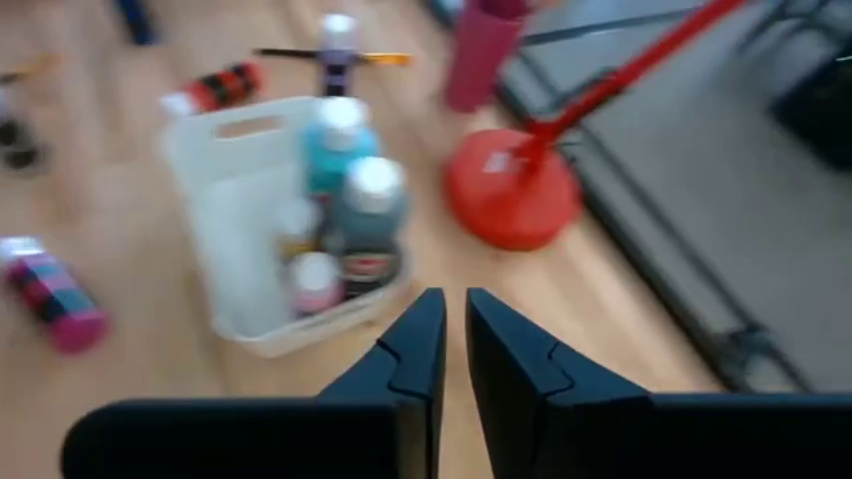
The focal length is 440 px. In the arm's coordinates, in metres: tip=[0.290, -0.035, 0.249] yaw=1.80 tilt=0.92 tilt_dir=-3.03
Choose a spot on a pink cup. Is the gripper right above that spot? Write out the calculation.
Pink cup: at (486, 32)
Going straight down, the gripper lands at: (384, 436)
Error right in the picture ≈ 0.077 m
Error up in the picture ≈ 0.362 m
Picture right, in the arm's axes = (cos(yaw), sin(yaw)) = (cos(1.80), sin(1.80)) = (-0.227, 0.974)
Picture up, in the arm's axes = (-sin(yaw), cos(yaw)) = (-0.974, -0.227)
Move = error right * picture right + error up * picture up = 0.077 * (-0.227, 0.974) + 0.362 * (-0.974, -0.227) = (-0.370, -0.007) m
Target = tip + move = (0.290, -0.035) + (-0.370, -0.007) = (-0.080, -0.042) m
Length of the move = sqrt((-0.370)^2 + (-0.007)^2) = 0.370 m
Lined up (within 0.02 m)? 0.370 >= 0.02, so no
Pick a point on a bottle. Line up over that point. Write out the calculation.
Bottle: at (341, 140)
Going straight down, the gripper lands at: (384, 436)
Error right in the picture ≈ -0.046 m
Error up in the picture ≈ 0.146 m
Picture right, in the arm's axes = (cos(yaw), sin(yaw)) = (cos(1.80), sin(1.80)) = (-0.227, 0.974)
Picture up, in the arm's axes = (-sin(yaw), cos(yaw)) = (-0.974, -0.227)
Move = error right * picture right + error up * picture up = -0.046 * (-0.227, 0.974) + 0.146 * (-0.974, -0.227) = (-0.132, -0.078) m
Target = tip + move = (0.290, -0.035) + (-0.132, -0.078) = (0.158, -0.113) m
Length of the move = sqrt((-0.132)^2 + (-0.078)^2) = 0.153 m
Lined up before moving (within 0.02 m)? 0.153 >= 0.02, so no
